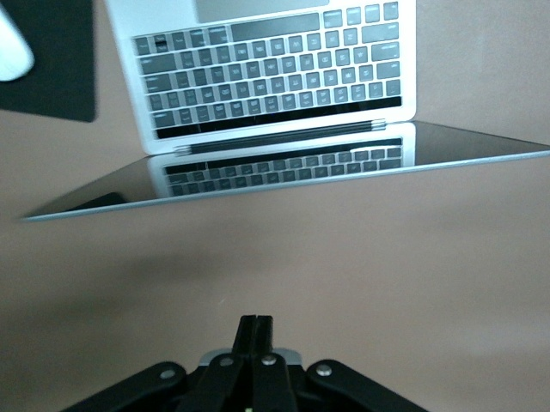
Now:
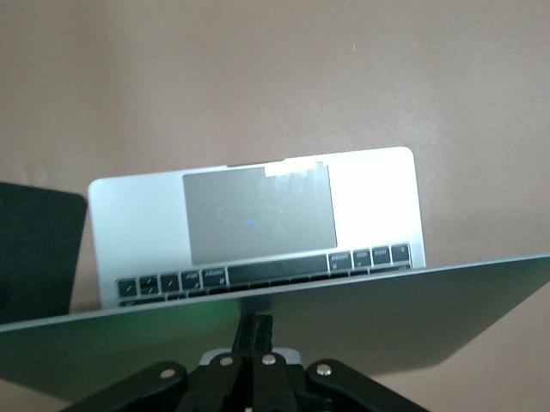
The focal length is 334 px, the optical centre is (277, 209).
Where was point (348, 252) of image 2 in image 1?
[340, 10]
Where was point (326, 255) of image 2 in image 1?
[319, 13]
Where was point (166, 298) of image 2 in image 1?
[178, 54]
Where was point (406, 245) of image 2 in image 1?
[396, 3]
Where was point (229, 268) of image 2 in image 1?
[231, 25]
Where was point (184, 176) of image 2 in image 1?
out of view
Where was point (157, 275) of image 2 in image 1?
[168, 32]
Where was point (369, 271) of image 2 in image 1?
[359, 30]
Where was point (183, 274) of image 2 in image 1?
[190, 30]
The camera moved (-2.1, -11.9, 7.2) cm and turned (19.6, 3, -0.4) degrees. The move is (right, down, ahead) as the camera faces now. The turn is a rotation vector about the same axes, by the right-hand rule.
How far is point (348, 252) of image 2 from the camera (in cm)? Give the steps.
Match in image 1: (340, 10)
Lens distortion: small
Without the rotation = (340, 10) rotated by (-19.6, -3, 0.4) degrees = (316, 144)
Shift in y = 144 - 252 = -108 px
Pixels from centre = 144 - 209 = -65 px
Depth = (focal length * move down - pixels from centre * move ahead) / shift = (334 * (-11.9) - (-65) * 7.2) / (-108) = (-3974.6 - (-468)) / (-108) = -3506.6 / (-108) = 32.5 cm
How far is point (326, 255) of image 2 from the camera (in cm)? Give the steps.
Match in image 1: (319, 13)
Lens distortion: small
Without the rotation = (319, 13) rotated by (-19.6, -3, 0.4) degrees = (298, 146)
Shift in y = 146 - 255 = -109 px
Pixels from centre = 146 - 209 = -63 px
Depth = (focal length * move down - pixels from centre * move ahead) / shift = (334 * (-11.9) - (-63) * 7.2) / (-109) = (-3974.6 - (-453.6)) / (-109) = -3521 / (-109) = 32.3 cm
